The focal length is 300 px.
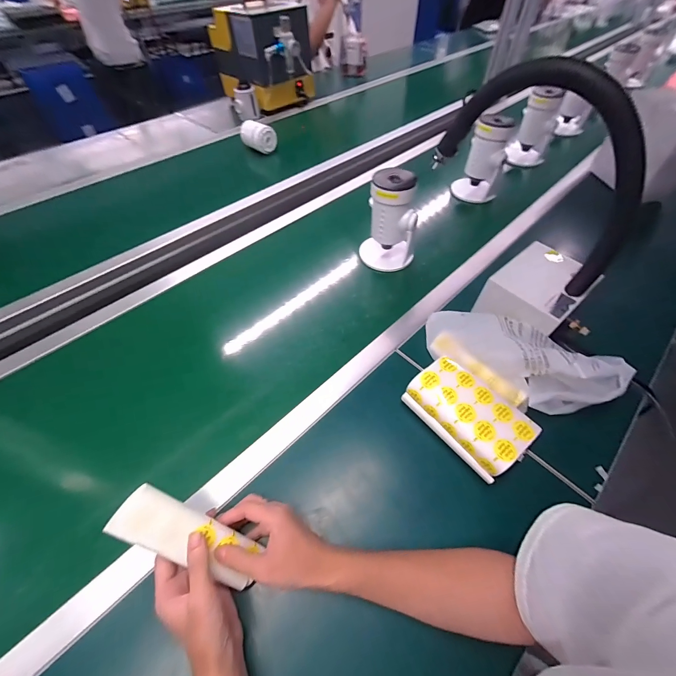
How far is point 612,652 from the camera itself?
0.581ft

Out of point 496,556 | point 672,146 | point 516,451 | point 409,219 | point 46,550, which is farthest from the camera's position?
point 46,550

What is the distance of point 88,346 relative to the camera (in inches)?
40.18

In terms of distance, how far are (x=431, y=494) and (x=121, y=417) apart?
1.18 m

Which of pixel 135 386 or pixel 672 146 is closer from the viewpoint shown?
pixel 672 146

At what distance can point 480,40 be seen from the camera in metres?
1.72

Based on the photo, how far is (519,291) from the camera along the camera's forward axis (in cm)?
51.2

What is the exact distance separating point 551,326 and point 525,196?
79.4cm

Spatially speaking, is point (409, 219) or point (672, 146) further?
point (672, 146)

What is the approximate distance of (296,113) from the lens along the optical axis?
3.980 ft

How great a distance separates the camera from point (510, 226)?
30.22 inches

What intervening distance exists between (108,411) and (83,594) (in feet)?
2.98

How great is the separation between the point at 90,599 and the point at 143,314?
98.7 centimetres

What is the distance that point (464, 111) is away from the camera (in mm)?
448

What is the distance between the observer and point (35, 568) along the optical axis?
3.323ft

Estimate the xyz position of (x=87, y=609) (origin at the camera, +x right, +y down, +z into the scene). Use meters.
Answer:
(-0.302, 0.327, 0.367)

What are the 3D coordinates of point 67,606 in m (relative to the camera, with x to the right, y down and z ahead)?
(-0.320, 0.317, 0.360)

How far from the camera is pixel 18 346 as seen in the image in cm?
63.5

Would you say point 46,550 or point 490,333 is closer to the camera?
point 490,333

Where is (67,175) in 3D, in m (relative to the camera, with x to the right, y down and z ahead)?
(-0.888, -0.533, 1.000)

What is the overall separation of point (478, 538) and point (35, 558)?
1420mm

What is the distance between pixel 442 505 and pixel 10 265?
1.21 m

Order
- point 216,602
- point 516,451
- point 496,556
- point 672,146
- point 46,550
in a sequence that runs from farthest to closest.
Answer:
point 46,550, point 672,146, point 516,451, point 496,556, point 216,602
